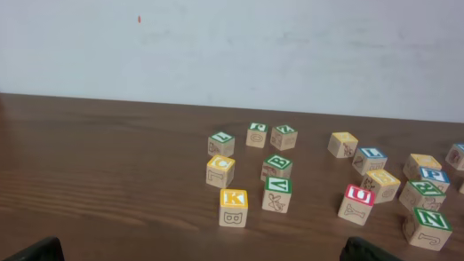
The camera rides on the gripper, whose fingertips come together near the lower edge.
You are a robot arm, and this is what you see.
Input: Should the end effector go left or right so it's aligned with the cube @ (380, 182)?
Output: right
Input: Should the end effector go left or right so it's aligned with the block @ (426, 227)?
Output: right
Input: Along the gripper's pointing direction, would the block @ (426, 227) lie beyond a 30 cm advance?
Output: no
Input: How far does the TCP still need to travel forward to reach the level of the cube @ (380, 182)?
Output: 0.231 m
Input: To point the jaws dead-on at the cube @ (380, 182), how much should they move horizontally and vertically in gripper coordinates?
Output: 0.223 m to the right, 0.117 m down
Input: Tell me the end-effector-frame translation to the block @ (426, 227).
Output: 0.231 m to the right, 0.126 m down, 0.158 m forward
